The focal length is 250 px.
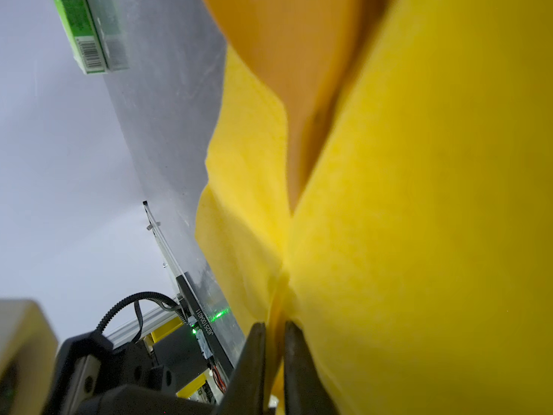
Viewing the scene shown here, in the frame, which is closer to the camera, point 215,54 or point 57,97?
point 215,54

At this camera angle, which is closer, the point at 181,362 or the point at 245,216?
the point at 245,216

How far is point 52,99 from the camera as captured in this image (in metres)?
0.378

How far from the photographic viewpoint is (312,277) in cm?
7.2

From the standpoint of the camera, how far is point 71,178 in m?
0.445

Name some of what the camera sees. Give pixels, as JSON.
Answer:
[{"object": "orange-brown utensils", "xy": [292, 74]}]

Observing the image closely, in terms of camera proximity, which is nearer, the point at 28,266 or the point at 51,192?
the point at 51,192

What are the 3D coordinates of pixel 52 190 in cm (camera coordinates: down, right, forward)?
(-2.9, -39.3, 43.8)

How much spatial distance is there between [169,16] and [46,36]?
0.412 m

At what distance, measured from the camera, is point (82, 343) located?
118 mm

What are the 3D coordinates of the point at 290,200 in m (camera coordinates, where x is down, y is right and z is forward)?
(-0.002, 0.004, 0.071)

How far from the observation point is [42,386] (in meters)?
0.063

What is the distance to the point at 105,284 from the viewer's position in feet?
1.902

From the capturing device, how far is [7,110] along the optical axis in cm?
35.9

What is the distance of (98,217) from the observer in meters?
0.507

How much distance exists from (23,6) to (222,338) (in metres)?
0.479

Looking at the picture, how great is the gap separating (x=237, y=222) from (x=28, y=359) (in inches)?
2.57
